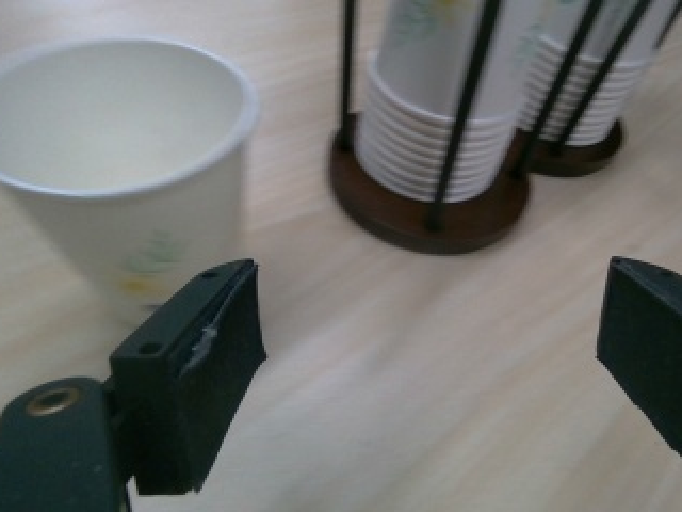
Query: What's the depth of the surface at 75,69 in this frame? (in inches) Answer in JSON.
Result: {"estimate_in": 6}
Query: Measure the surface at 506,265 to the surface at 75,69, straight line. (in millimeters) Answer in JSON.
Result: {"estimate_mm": 182}
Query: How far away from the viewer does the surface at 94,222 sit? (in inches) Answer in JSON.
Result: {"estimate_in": 5}
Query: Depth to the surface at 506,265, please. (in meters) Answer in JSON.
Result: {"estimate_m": 0.21}
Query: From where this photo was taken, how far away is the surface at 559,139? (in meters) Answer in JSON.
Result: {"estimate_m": 0.25}
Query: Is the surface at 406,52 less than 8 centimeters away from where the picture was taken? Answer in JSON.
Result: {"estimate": false}
